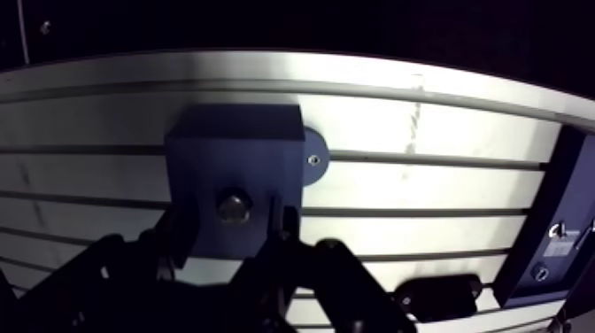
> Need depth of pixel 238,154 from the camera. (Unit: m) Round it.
around 0.17 m
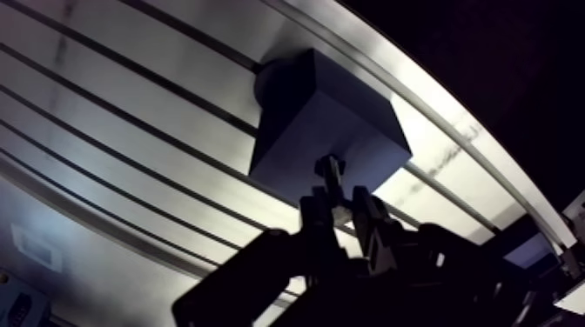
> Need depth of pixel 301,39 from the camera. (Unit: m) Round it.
around 0.22 m
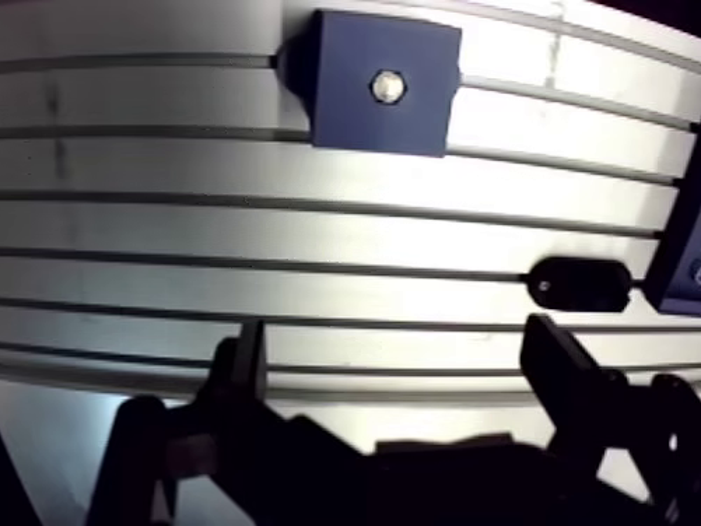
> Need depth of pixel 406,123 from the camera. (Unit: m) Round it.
around 0.28 m
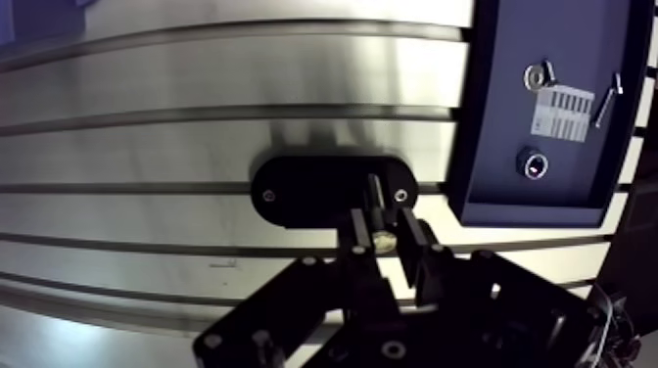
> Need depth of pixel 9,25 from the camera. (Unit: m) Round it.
around 0.13 m
